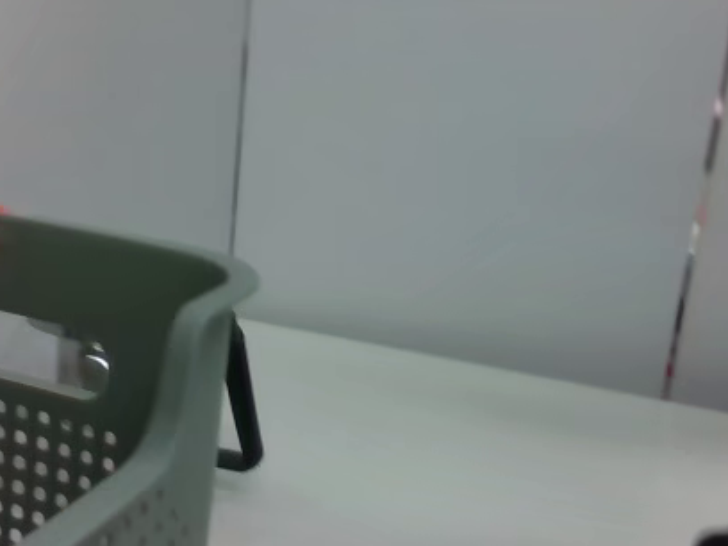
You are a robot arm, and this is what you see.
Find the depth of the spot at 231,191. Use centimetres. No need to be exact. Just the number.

96

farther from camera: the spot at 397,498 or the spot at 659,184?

spot at 659,184

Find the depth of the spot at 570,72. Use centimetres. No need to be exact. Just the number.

89

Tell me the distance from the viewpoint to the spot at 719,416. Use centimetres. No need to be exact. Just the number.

84

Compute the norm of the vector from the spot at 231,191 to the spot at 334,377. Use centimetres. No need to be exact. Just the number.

22

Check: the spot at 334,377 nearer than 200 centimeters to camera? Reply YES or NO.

YES.

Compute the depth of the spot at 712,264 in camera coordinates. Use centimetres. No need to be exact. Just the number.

90

